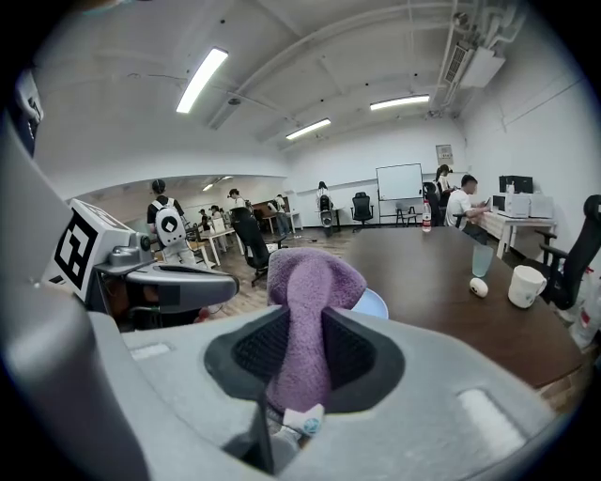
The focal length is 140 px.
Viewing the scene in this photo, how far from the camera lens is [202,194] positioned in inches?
182.28

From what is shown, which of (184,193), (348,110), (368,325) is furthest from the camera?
(184,193)

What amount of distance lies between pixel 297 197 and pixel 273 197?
1.025 meters

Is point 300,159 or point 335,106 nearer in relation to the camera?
point 335,106

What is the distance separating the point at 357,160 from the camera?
4.022 m

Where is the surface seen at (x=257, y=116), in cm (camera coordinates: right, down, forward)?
(-117.1, -304.5, 290.0)

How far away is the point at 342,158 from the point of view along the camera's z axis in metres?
4.227

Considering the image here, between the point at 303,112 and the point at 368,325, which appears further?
the point at 303,112

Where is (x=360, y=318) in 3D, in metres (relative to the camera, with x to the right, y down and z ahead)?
(0.036, 0.052, 0.080)

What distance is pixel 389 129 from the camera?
3.276 meters

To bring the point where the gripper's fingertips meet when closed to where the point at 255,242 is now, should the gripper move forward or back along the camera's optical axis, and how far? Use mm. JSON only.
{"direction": "forward", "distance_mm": 1716}

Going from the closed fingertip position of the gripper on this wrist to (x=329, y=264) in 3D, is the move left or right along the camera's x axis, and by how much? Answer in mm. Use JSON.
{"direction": "right", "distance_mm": 28}

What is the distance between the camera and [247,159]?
3.697 meters

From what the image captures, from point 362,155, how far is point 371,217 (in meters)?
1.977

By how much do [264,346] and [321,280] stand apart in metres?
0.062

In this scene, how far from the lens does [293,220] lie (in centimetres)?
571.4

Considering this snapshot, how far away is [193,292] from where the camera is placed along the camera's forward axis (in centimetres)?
10.6

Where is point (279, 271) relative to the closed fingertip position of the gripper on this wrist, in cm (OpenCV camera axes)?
(-1.4, -2.3, 1.4)

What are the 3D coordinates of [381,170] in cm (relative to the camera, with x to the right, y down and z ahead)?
(230.7, -194.7, 367.8)

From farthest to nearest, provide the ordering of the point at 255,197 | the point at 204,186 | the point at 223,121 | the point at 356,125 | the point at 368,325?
1. the point at 255,197
2. the point at 204,186
3. the point at 356,125
4. the point at 223,121
5. the point at 368,325

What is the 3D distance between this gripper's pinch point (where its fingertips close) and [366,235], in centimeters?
107.3

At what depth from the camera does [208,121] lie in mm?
2461

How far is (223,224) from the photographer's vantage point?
3357 mm

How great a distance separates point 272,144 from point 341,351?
563.0 cm

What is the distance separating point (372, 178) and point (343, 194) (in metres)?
1.081

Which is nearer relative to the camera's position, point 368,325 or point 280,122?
point 368,325

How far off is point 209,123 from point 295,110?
211.5 cm
